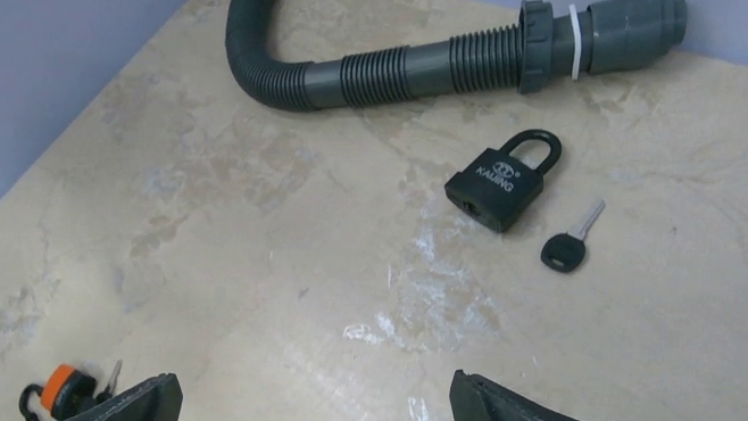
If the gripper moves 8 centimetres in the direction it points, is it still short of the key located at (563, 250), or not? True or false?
true
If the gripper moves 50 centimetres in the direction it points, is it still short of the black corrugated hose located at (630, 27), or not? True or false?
false
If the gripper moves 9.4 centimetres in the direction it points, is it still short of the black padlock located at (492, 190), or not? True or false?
true
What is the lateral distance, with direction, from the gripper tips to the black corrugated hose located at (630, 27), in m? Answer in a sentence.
Seen from the wrist camera, the black corrugated hose located at (630, 27) is offset from the fingertips by 0.23 metres right.
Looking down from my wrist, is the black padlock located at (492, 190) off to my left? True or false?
false
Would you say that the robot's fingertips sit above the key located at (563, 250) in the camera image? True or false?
False.
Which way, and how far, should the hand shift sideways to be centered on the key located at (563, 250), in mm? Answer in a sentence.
To be in line with the key located at (563, 250), the fingertips should slide 175 millimetres right.
